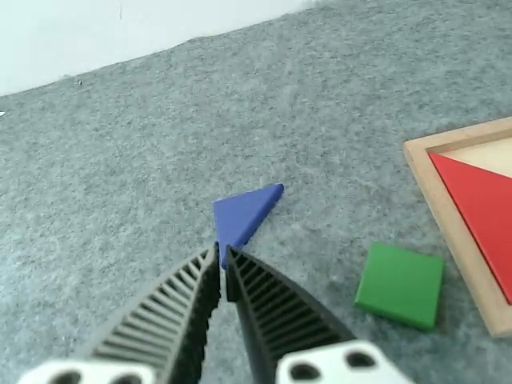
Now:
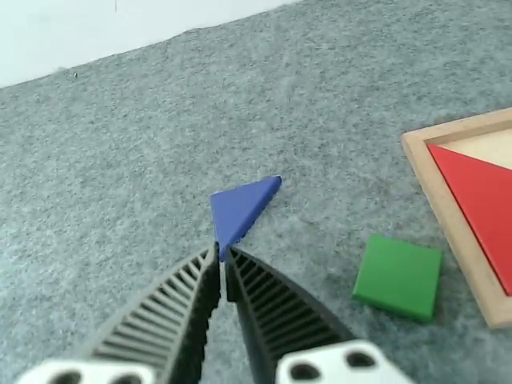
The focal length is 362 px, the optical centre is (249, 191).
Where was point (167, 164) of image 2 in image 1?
[170, 171]
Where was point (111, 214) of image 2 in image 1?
[114, 221]
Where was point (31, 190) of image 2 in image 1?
[35, 197]
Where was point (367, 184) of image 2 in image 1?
[369, 192]
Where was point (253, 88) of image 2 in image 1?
[255, 96]
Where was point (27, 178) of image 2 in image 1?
[31, 184]
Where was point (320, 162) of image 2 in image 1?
[322, 170]
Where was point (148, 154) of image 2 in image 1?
[151, 161]
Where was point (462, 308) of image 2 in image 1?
[465, 317]
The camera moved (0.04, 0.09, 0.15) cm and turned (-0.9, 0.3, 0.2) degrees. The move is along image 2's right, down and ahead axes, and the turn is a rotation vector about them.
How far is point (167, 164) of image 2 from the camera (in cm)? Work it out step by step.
In image 1: (170, 171)
Lens distortion: small
With the camera's turn undone = (170, 171) rotated by (0.9, -0.3, -0.2) degrees = (168, 166)
Shift in y = 166 - 164 = 2 px, too small to triangulate
Estimated depth ≈ 26.1 cm
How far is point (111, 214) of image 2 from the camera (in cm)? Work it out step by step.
In image 1: (114, 221)
Lens distortion: small
With the camera's turn undone = (114, 221) rotated by (0.9, -0.3, -0.2) degrees = (112, 216)
Shift in y = 216 - 214 = 2 px, too small to triangulate
Estimated depth ≈ 24.4 cm
